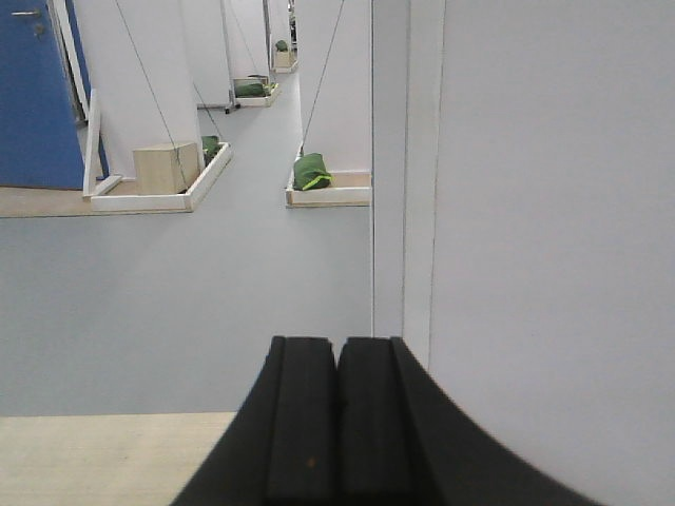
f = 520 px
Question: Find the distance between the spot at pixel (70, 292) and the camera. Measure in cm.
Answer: roughly 208.1 centimetres

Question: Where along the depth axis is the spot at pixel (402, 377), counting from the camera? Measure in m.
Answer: roughly 0.095 metres

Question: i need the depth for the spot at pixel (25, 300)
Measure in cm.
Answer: roughly 203.8 centimetres

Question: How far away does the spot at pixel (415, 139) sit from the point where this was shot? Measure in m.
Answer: roughly 0.498 metres

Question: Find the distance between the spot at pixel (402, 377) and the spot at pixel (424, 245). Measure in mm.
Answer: roughly 456 millimetres

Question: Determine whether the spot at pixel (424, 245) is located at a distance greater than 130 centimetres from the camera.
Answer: nope

